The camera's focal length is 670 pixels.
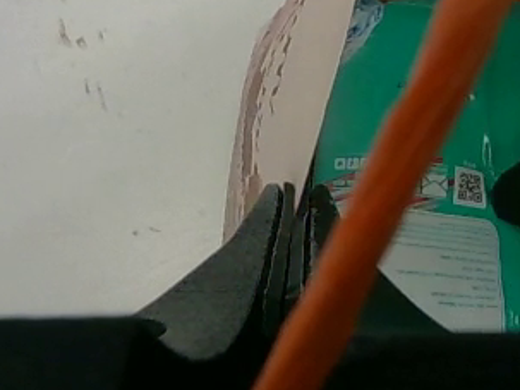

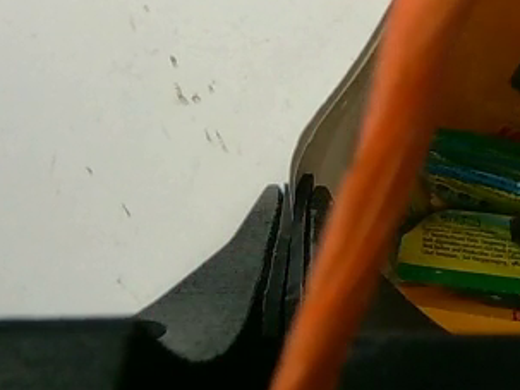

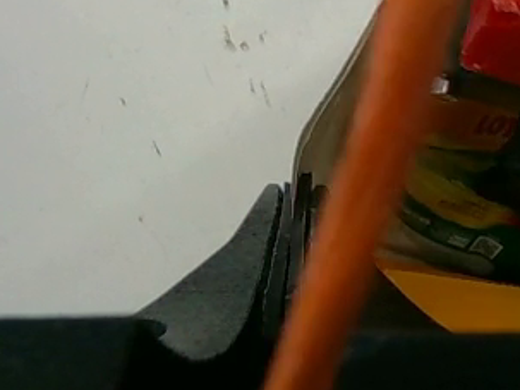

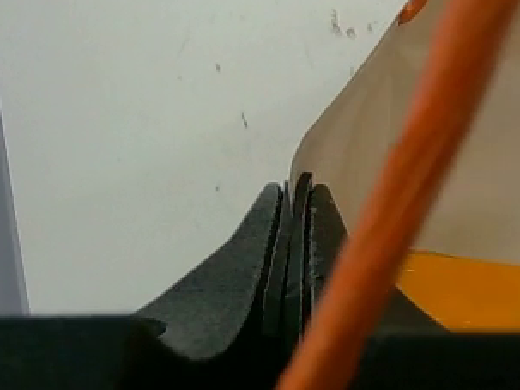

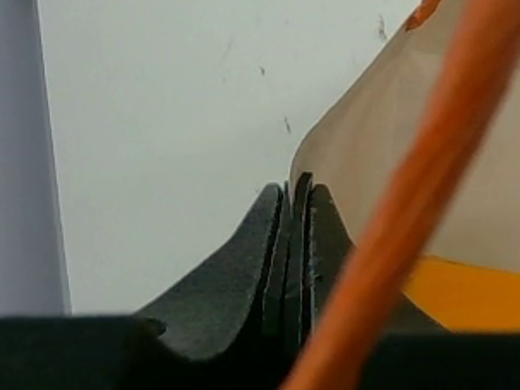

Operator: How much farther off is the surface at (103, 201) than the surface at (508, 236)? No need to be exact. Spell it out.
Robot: eighteen centimetres
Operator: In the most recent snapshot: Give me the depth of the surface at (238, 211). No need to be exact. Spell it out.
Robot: forty-nine centimetres
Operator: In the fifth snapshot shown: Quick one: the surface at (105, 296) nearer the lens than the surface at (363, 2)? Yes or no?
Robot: no
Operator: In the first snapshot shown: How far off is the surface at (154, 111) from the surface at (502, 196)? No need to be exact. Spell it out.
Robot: twenty-nine centimetres
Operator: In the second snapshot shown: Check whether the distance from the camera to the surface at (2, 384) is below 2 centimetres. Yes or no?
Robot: no
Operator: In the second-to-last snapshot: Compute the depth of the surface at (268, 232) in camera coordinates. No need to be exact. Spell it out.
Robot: eleven centimetres
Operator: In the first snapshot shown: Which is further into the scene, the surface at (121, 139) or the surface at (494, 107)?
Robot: the surface at (121, 139)
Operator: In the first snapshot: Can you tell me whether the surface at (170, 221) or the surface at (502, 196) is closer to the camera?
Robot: the surface at (502, 196)
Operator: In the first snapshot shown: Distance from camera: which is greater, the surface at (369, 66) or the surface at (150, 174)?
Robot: the surface at (150, 174)
